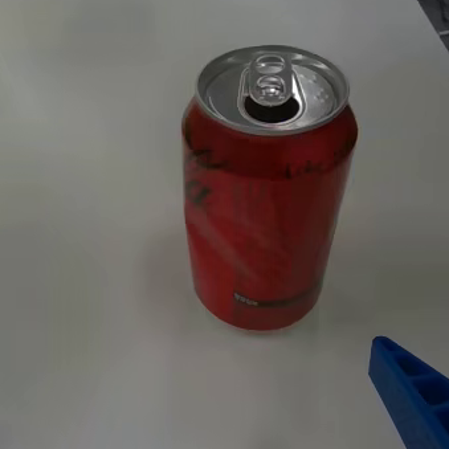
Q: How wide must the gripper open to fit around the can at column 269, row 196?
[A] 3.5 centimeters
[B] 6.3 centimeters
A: B
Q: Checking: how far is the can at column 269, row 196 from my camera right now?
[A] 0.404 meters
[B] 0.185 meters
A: B
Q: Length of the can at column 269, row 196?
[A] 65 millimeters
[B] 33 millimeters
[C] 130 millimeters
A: C
